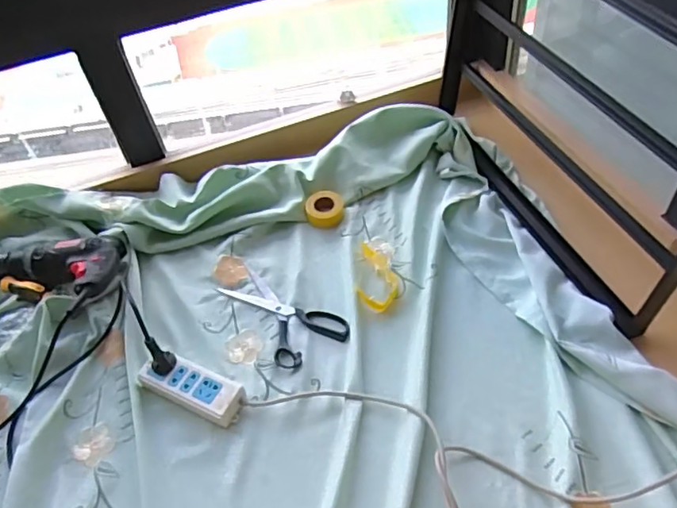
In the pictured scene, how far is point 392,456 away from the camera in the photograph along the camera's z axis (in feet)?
2.337

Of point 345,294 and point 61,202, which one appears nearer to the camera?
point 345,294

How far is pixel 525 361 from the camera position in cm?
77.8

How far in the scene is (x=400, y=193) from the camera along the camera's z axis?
3.363ft

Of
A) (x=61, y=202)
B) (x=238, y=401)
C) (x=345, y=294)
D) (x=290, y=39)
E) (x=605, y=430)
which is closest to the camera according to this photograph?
(x=605, y=430)

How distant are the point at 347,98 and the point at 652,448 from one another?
0.803 m

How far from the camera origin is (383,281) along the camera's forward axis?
881 millimetres

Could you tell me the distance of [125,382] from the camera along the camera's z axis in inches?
32.73

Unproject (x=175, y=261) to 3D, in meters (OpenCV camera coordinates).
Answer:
(-0.287, 0.013, 0.973)

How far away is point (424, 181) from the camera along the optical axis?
40.65 inches

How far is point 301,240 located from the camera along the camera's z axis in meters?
0.974

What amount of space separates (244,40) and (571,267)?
0.747 metres

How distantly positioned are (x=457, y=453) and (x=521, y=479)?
80mm

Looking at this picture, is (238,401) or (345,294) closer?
(238,401)

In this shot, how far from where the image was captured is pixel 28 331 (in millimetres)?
879

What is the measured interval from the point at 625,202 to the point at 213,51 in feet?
2.591

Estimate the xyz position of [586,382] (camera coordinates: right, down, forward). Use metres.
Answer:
(0.331, 0.171, 0.741)

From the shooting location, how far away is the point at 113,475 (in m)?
0.738

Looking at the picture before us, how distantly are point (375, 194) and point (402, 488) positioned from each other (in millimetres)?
533

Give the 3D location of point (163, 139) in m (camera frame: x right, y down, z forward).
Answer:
(-0.343, -0.225, 1.090)

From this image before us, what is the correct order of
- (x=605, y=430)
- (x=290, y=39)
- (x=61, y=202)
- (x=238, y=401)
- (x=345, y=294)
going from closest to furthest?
(x=605, y=430), (x=238, y=401), (x=345, y=294), (x=61, y=202), (x=290, y=39)

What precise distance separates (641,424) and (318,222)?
0.571 m
